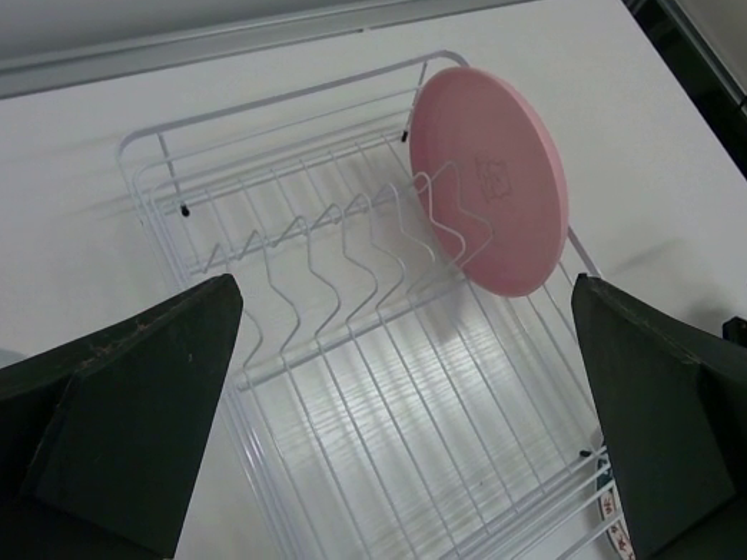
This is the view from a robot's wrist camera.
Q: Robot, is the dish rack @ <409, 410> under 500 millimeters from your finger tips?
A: Yes
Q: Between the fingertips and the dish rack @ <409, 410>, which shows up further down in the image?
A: The dish rack @ <409, 410>
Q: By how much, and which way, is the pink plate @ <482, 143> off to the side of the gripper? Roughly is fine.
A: 2 inches to the right
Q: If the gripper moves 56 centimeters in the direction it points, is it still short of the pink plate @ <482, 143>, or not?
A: No
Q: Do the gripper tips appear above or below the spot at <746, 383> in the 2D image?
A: Above
